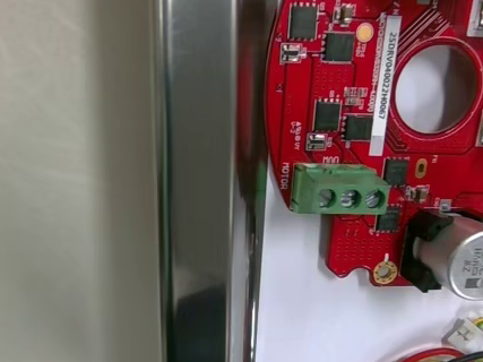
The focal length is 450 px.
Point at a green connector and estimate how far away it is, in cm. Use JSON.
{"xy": [341, 189], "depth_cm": 10.5}
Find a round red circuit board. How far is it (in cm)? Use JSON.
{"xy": [359, 97], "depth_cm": 10.3}
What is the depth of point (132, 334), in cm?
11.2
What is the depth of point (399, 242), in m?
0.117
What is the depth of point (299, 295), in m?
0.124
